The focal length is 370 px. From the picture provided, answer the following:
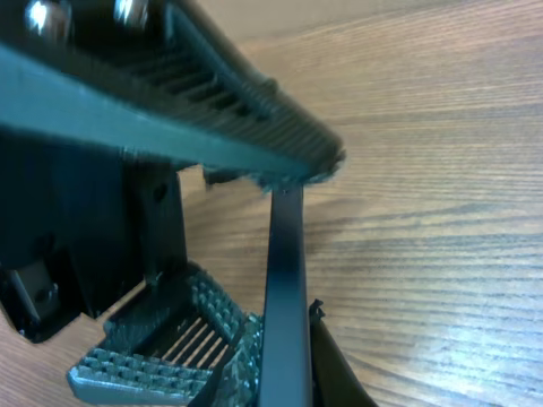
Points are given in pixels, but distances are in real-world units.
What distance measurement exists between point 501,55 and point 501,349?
259mm

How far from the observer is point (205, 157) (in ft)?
0.231

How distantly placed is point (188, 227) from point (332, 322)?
17.7 cm

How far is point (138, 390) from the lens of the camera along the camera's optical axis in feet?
0.416

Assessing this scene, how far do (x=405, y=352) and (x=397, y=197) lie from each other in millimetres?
118

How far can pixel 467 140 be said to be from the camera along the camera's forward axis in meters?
0.289

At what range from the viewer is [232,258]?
1.071ft

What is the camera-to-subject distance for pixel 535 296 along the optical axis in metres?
0.214

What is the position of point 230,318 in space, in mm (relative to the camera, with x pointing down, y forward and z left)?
(47, 152, 17)

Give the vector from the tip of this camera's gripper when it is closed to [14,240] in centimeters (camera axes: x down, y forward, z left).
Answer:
(-2.4, 0.9, 7.6)

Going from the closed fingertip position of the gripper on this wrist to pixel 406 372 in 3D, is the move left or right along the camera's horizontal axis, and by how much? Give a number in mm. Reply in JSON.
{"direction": "right", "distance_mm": 79}

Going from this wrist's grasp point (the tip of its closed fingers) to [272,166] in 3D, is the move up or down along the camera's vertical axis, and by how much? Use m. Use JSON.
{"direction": "up", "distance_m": 0.042}

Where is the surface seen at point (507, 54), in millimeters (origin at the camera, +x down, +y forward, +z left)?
(-135, 318, -214)

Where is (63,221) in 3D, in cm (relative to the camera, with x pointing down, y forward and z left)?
(0.5, 11.6, 6.3)

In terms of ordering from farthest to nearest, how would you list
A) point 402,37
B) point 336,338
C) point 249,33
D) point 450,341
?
1. point 249,33
2. point 402,37
3. point 336,338
4. point 450,341

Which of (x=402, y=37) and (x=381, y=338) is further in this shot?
(x=402, y=37)

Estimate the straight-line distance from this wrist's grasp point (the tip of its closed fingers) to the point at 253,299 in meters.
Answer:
0.206

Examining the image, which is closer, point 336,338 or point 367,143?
point 336,338

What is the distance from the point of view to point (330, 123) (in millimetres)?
364

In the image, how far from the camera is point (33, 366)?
358mm

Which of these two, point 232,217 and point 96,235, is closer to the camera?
point 96,235

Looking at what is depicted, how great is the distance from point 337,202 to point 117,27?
0.242m

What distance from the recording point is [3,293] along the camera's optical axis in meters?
0.124

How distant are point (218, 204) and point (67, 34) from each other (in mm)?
288

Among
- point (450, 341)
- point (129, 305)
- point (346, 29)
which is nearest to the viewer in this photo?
point (129, 305)

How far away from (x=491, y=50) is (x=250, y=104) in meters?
0.345

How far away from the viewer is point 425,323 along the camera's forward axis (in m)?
0.232
